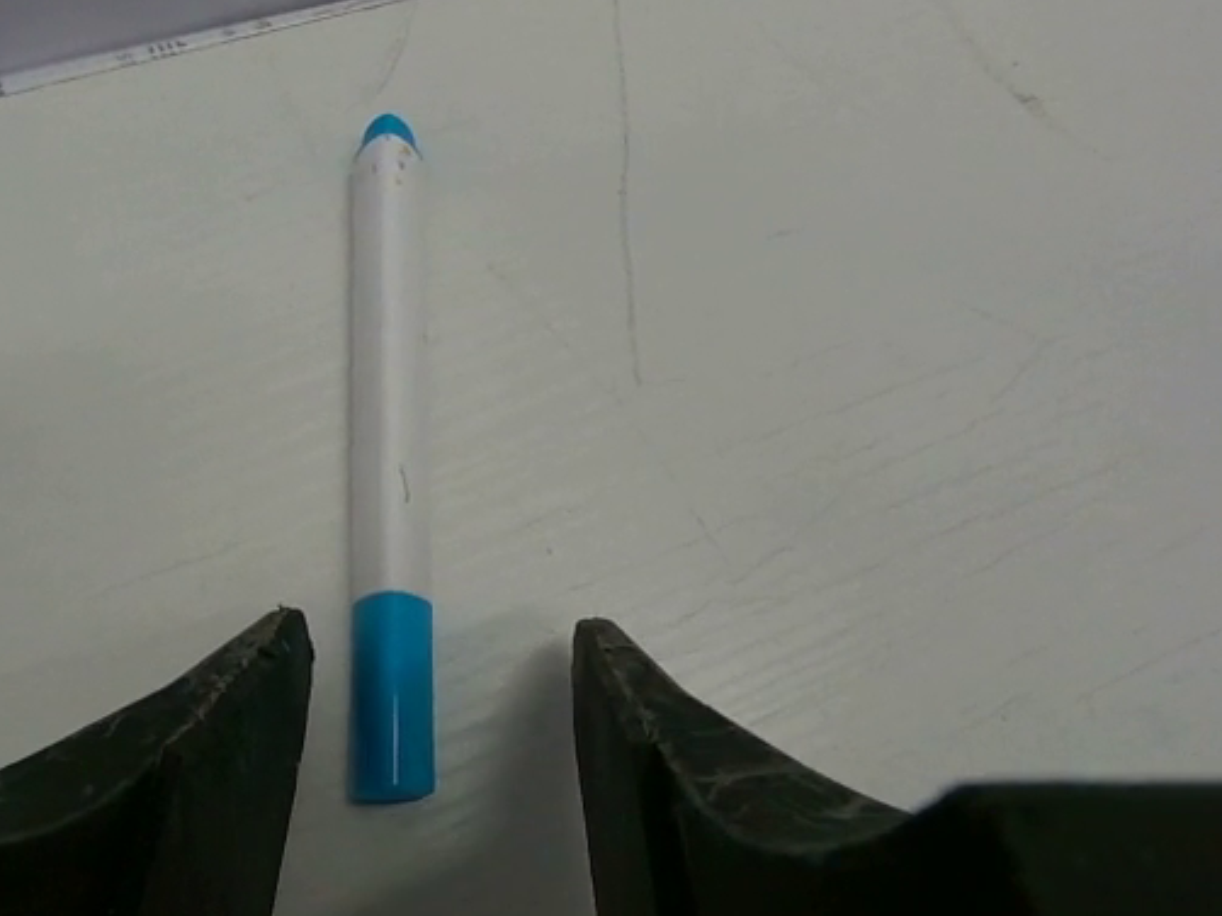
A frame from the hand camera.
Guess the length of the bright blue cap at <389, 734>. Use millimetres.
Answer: Around 32 millimeters, longest side.
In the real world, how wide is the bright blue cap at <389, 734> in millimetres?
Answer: I'd estimate 12 millimeters.
